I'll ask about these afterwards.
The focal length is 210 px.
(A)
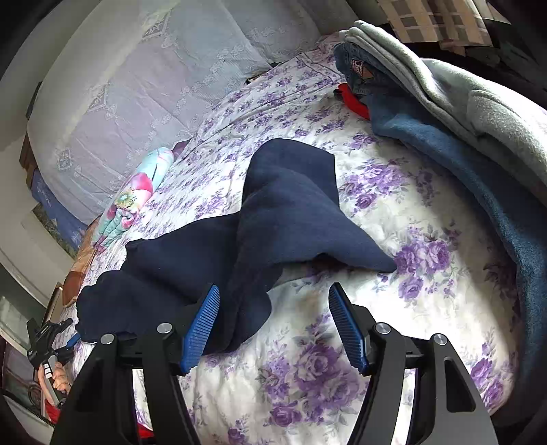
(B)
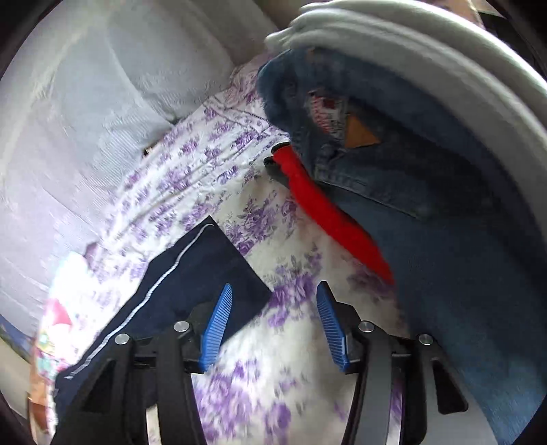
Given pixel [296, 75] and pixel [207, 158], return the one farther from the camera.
Pixel [207, 158]

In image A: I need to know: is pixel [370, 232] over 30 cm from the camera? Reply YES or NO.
NO

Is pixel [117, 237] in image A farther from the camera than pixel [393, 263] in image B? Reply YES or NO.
YES

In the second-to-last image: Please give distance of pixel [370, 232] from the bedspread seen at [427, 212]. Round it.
About 5 cm

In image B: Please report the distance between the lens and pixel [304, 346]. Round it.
About 11 cm

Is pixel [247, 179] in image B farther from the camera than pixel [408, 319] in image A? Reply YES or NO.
YES

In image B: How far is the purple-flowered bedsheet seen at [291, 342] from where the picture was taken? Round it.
About 11 cm

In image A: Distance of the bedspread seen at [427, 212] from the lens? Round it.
About 13 cm

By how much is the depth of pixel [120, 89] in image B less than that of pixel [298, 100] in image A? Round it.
18 cm

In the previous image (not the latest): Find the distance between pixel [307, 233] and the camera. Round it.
About 12 cm

